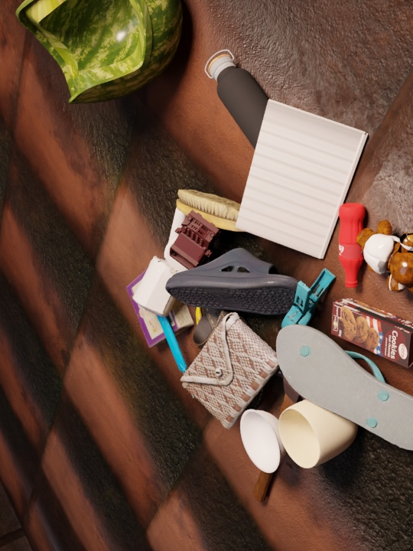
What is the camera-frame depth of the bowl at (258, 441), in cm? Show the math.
Edges: (256, 409), (268, 473)
Real size across the view: about 11.1 cm
Size in the image = sqrt((268 - 256)^2 + (473 - 409)^2) = 65 px
Focal length: about 700 px
Distance = focal length * real size / size in the image = 700 * 11.1 / 65 = 119.5 cm
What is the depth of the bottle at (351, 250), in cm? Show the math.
Edges: (353, 202), (350, 288)
Real size across the view: about 12.0 cm
Size in the image = sqrt((353 - 350)^2 + (288 - 202)^2) = 86 px
Distance = focal length * real size / size in the image = 700 * 12.0 / 86 = 97.7 cm
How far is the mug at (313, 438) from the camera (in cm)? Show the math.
Edges: (280, 415), (347, 448)
Real size across the view: about 11.7 cm
Size in the image = sqrt((347 - 280)^2 + (448 - 415)^2) = 75 px
Distance = focal length * real size / size in the image = 700 * 11.7 / 75 = 109.2 cm
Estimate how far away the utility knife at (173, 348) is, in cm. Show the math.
Edges: (160, 315), (183, 374)
Real size across the view: about 12.5 cm
Size in the image = sqrt((183 - 160)^2 + (374 - 315)^2) = 63 px
Distance = focal length * real size / size in the image = 700 * 12.5 / 63 = 138.9 cm
